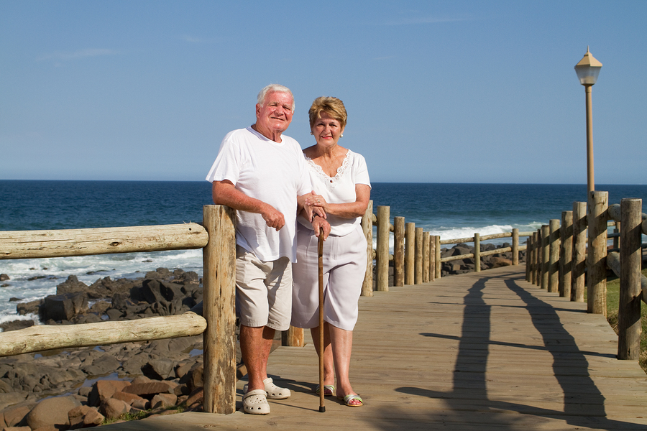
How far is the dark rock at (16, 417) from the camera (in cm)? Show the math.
Endpoints: (3, 412), (28, 412)
Physical span ≈ 26.3 cm
Span in the image = 28 - 3 = 25 px
Focal length ≈ 570 px
Depth = focal length · physical span / span in the image = 570 · 26.3 / 25 = 599.6 cm
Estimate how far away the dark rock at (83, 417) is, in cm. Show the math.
Endpoints: (69, 422), (104, 416)
Physical span ≈ 34.8 cm
Span in the image = √((104 - 69)² + (422 - 416)²) = 36 px
Depth = focal length · physical span / span in the image = 570 · 34.8 / 36 = 551.0 cm
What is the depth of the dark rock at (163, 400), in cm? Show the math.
Endpoints: (150, 401), (176, 401)
Physical span ≈ 27.5 cm
Span in the image = 176 - 150 = 26 px
Depth = focal length · physical span / span in the image = 570 · 27.5 / 26 = 602.9 cm
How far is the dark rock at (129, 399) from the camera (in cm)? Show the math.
Endpoints: (115, 392), (143, 403)
Physical span ≈ 33.0 cm
Span in the image = √((143 - 115)² + (403 - 392)²) = 30 px
Depth = focal length · physical span / span in the image = 570 · 33.0 / 30 = 627.0 cm
